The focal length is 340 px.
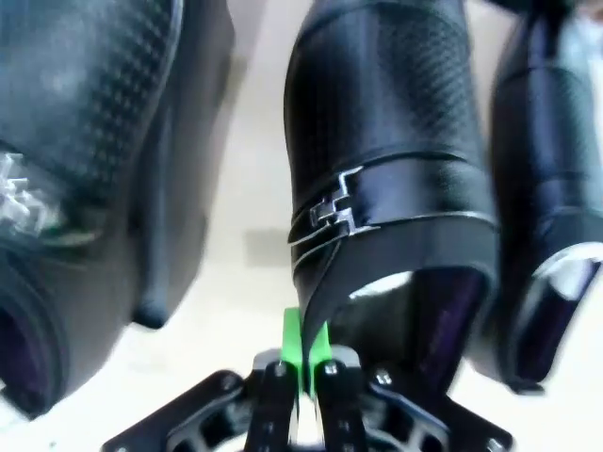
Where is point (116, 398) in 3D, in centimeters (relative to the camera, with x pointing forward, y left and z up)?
(30.4, 20.1, -18.1)

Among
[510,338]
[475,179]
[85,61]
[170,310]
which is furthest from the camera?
[170,310]

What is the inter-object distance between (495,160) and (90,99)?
0.719 feet

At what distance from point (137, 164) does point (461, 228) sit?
0.397 feet

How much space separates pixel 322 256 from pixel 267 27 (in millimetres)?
164

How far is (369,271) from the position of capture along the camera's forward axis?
107 millimetres

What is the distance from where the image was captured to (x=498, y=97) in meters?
0.19

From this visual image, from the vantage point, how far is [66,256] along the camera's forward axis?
0.09 metres

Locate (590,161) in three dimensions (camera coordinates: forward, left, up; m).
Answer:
(0.136, -0.159, 0.039)

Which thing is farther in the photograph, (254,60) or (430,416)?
(254,60)

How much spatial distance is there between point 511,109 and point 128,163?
0.687ft

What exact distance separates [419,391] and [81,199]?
0.392ft

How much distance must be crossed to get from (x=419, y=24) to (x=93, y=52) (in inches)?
4.58

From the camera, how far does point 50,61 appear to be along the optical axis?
69 mm

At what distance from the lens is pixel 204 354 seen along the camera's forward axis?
0.27 m

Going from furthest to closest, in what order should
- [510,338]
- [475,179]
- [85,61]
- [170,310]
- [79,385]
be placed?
[170,310], [510,338], [79,385], [475,179], [85,61]

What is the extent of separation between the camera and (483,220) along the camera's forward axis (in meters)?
0.10

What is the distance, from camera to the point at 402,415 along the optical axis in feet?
0.29

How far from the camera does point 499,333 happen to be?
0.16 meters

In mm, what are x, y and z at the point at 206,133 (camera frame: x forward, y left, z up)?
(187, 54, 57)

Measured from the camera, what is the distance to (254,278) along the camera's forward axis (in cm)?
24.9

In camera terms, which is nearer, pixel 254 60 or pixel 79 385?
pixel 79 385

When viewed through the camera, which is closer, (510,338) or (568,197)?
(568,197)
